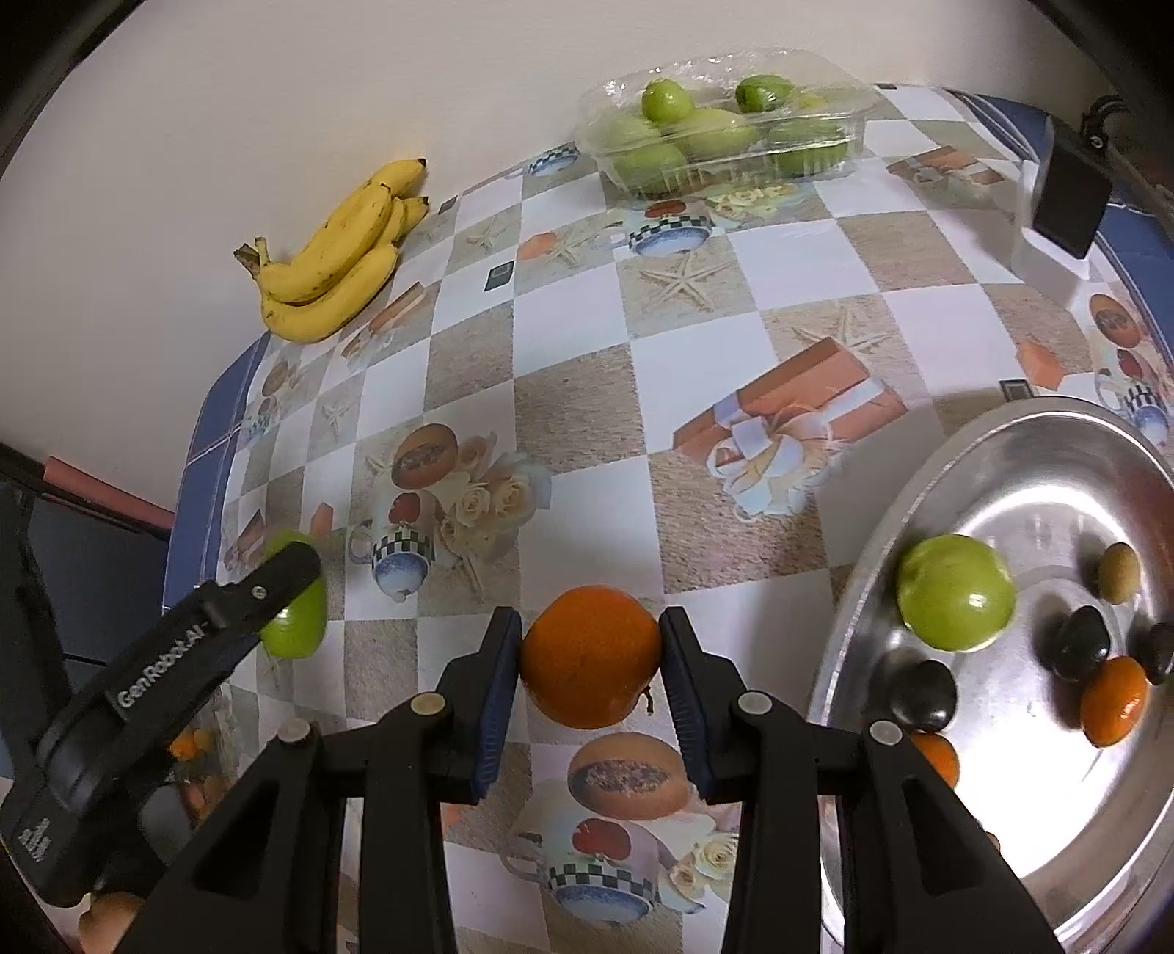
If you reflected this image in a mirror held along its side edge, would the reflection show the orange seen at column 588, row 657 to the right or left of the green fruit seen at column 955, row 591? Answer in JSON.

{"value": "right"}

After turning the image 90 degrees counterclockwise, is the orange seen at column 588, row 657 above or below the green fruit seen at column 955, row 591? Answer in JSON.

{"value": "below"}

